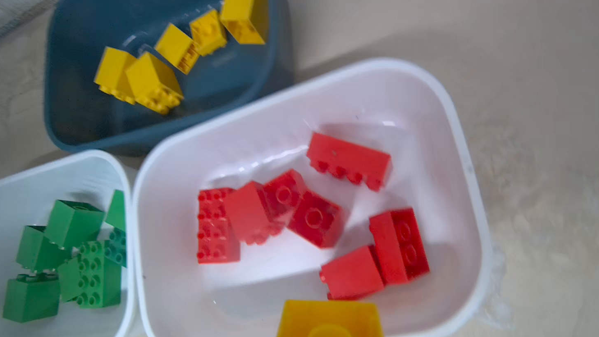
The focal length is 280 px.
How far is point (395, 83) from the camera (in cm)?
18.6
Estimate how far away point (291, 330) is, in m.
0.086
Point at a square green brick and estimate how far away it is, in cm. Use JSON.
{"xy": [76, 217], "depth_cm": 29.0}
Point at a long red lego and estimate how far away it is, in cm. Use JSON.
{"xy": [352, 279], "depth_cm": 20.3}
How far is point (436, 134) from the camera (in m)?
0.190
